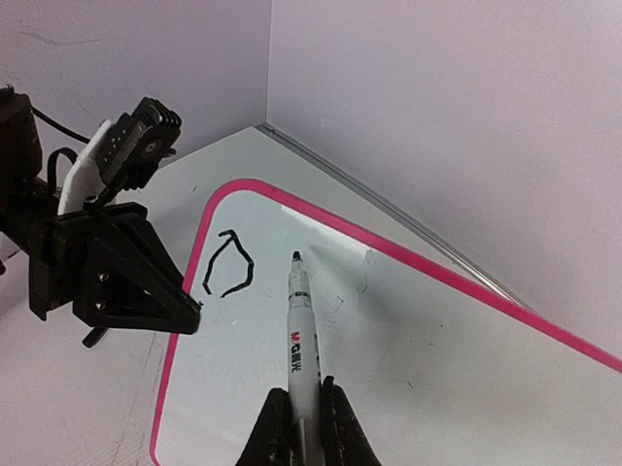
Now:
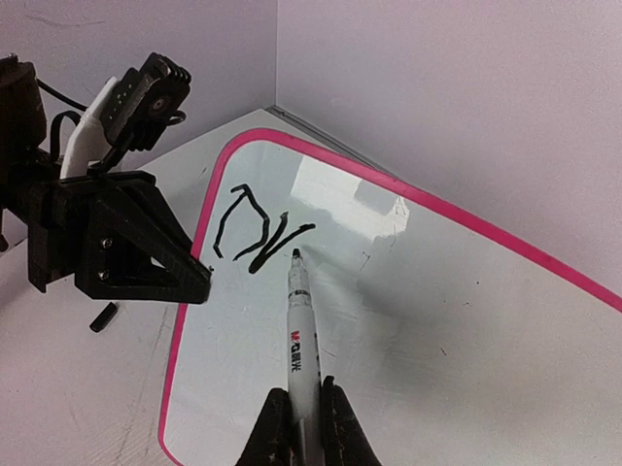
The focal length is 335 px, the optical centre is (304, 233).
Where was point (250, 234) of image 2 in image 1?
[236, 275]
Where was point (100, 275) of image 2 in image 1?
[97, 305]
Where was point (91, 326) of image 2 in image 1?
[84, 342]
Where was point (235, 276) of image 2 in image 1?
[223, 311]
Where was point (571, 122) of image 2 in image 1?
[554, 151]
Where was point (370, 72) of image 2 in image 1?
[359, 95]
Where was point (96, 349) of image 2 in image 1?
[89, 363]
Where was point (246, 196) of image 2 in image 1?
[232, 241]
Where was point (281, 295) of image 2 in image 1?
[264, 329]
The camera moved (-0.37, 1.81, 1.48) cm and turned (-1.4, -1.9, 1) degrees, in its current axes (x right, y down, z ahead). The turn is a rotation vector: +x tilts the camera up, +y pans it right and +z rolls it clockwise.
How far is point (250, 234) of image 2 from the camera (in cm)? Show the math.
Same point in image 1: (236, 275)
Lens distortion: small
Corrected for the turn = (236, 275) rotated by (1.4, 1.9, -1) degrees = (248, 268)
Parallax in y = 268 - 234 = 34 px
Pixels from centre = 268 - 233 = 35 px
Depth = (focal length · move down - pixels from centre · move ahead) / parallax = (335 · 1.81 - 35 · 1.48) / 34 = (606.35 - 51.8) / 34 = 554.55 / 34 = 16.3 cm
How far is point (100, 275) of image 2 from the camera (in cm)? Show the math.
Same point in image 1: (97, 305)
Lens distortion: too large to triangulate
Depth by eye ≈ 16.5 cm
